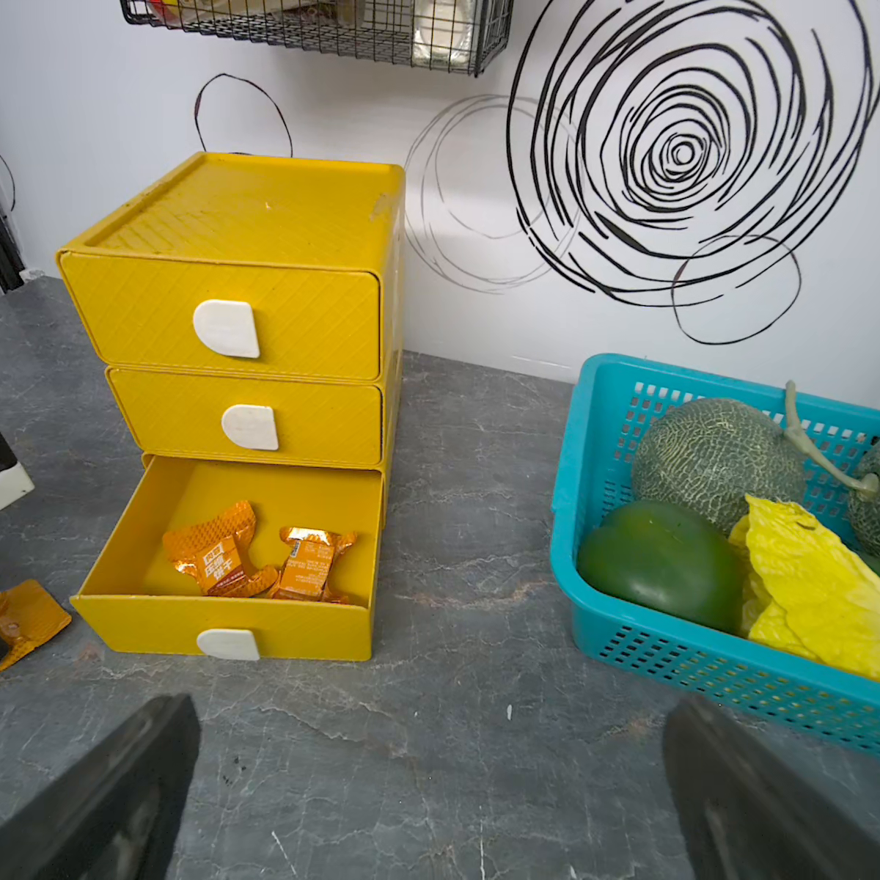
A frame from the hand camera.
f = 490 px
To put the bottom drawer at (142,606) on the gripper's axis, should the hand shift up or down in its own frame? In the tool frame, the vertical direction toward the bottom drawer at (142,606) is down.
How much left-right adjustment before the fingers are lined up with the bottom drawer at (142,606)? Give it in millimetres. The side-to-side move that centers the gripper on the bottom drawer at (142,606) is 180 mm left.
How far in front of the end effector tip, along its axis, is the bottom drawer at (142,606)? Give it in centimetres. The axial distance from the jaws to the bottom drawer at (142,606) is 16.6 cm.
